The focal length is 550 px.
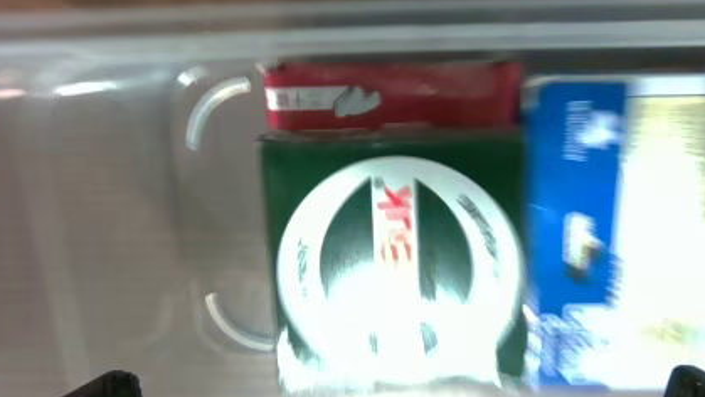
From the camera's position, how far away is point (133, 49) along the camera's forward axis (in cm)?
18.7

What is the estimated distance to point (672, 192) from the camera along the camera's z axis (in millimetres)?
155

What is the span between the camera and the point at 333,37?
0.18m

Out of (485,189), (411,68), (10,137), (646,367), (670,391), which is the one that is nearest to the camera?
(670,391)

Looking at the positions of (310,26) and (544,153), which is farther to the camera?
(310,26)

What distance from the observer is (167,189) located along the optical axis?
20.0cm

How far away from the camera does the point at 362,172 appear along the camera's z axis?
12.3 cm

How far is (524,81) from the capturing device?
0.15m

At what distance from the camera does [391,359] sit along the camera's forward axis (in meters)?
0.14

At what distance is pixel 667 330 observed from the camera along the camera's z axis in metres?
0.17

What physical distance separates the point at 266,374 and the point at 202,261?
2.05 inches

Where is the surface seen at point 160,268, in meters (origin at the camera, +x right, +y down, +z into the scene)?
(-0.071, 0.026, 0.208)

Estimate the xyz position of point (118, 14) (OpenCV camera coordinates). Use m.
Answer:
(-0.076, -0.060, 0.185)

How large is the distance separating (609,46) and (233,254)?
14.9 cm

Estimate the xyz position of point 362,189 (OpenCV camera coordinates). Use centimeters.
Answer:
(0.2, -0.2, 12.4)

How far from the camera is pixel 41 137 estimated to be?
19.8 cm

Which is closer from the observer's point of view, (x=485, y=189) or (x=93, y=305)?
(x=485, y=189)

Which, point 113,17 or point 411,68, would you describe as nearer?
point 411,68

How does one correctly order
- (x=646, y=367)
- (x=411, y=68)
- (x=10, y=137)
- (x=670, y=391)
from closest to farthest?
1. (x=670, y=391)
2. (x=411, y=68)
3. (x=646, y=367)
4. (x=10, y=137)

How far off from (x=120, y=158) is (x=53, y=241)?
0.04 metres

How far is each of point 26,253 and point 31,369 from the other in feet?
0.17

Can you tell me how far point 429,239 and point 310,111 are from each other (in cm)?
4.8

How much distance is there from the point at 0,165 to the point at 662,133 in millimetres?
220
